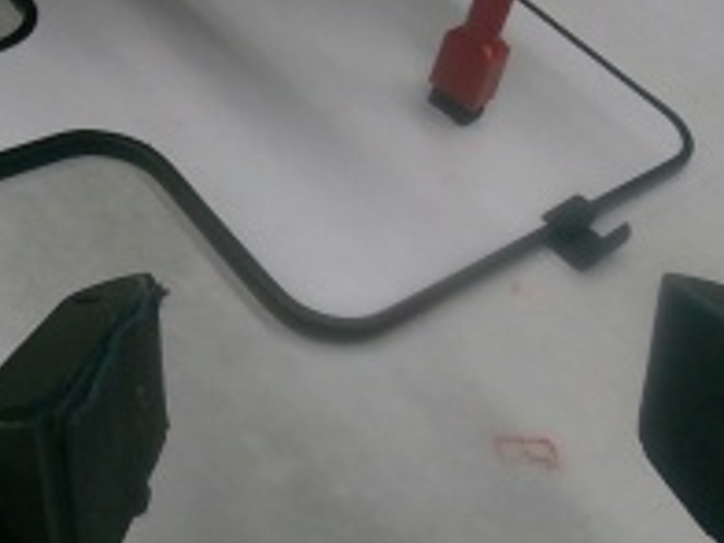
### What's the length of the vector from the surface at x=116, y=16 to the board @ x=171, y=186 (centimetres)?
I'd say 6.8 cm.

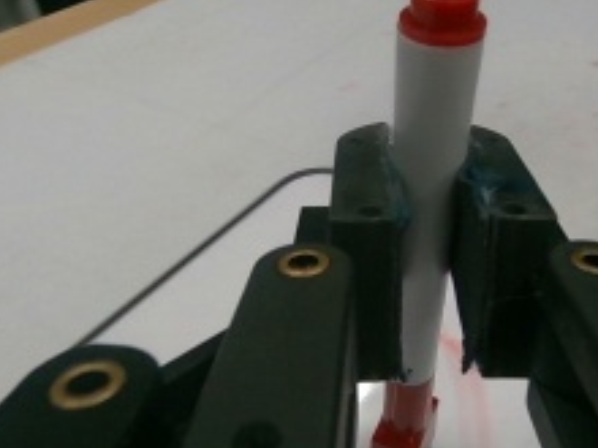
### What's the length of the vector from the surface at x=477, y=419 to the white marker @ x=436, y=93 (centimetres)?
I'd say 10.3 cm.

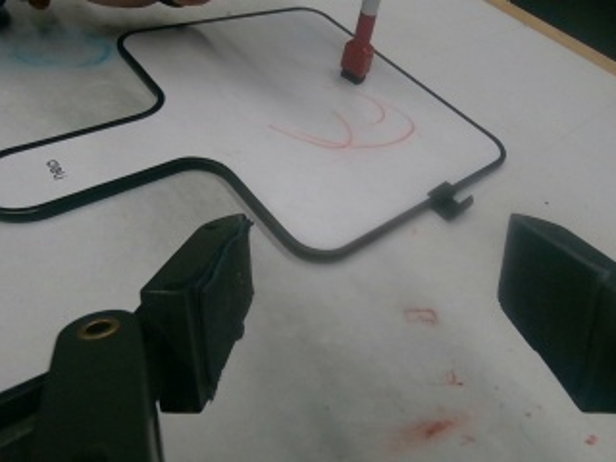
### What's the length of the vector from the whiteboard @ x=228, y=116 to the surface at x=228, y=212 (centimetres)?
I'd say 6.5 cm.

